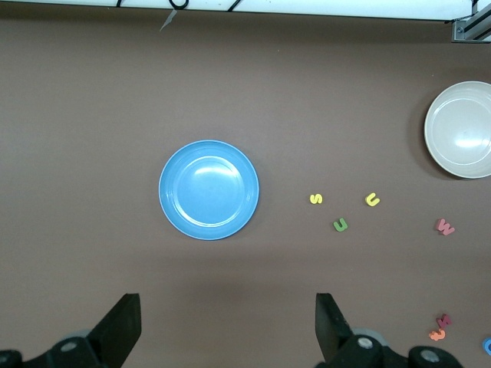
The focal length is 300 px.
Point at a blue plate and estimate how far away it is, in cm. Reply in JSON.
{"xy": [209, 185], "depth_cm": 60.3}
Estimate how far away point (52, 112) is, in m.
0.604
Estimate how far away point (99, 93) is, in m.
0.606
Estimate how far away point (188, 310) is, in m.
0.609
